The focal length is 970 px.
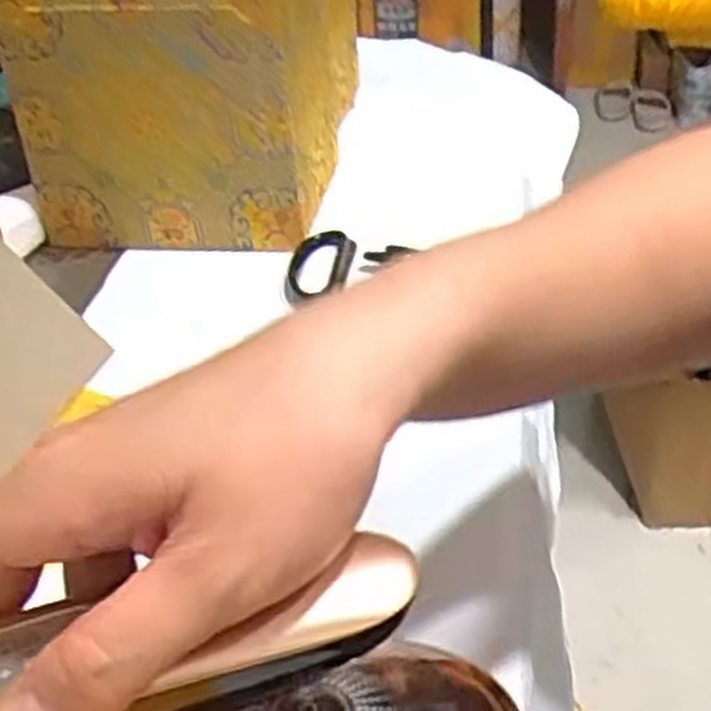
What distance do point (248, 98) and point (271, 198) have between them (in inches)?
2.76

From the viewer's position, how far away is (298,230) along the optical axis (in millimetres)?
656

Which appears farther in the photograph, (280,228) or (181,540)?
(280,228)

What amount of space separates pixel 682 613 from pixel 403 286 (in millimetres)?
1205

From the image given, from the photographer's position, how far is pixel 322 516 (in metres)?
0.217

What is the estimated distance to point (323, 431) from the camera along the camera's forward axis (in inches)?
8.68

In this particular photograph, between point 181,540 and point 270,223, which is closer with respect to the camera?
point 181,540

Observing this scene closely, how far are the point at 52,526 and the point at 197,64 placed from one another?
1.416ft

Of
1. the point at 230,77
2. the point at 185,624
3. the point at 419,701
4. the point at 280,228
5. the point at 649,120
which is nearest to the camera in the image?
the point at 185,624

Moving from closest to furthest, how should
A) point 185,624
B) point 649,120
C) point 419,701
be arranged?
point 185,624, point 419,701, point 649,120

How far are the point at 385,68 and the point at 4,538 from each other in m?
0.844

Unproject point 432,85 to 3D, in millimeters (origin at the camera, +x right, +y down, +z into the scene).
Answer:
(81, -285, 1012)

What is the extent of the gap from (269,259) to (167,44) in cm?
15.6

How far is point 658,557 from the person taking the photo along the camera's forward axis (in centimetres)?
137.4

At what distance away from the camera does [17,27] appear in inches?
23.51

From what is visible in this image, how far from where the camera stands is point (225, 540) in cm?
20.8

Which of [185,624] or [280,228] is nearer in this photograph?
[185,624]

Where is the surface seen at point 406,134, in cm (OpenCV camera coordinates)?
(5.7, -24.4, 105.8)

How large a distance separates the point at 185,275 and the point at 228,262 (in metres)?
0.030

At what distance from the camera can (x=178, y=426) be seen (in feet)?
0.718

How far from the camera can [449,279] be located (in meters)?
0.267

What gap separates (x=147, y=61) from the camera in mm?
591

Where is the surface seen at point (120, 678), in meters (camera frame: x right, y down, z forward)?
(-0.048, 0.066, 0.203)
